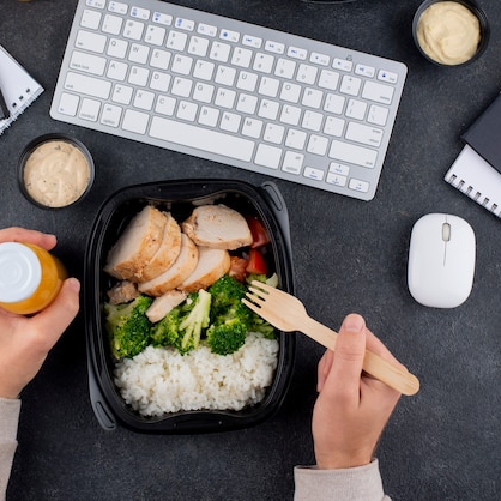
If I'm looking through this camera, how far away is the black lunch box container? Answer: 81.8 cm
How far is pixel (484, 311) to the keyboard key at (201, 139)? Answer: 29.3 cm
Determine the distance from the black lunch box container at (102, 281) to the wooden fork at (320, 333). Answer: 18.9 cm
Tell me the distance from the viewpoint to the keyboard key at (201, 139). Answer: 84.1 cm
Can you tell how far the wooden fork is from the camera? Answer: 76.2 cm
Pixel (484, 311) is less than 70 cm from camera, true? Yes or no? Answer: no
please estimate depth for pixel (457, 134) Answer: 85.7 cm
